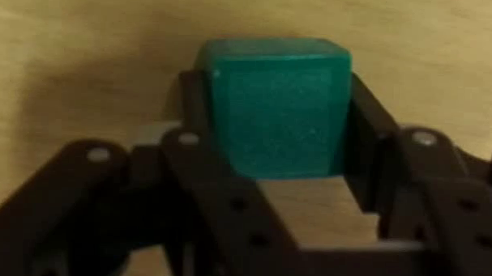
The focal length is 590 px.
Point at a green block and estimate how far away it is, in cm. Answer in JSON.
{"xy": [280, 116], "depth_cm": 14.7}
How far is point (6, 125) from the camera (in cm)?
16.9
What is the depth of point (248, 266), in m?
0.081
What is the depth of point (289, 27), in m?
0.170
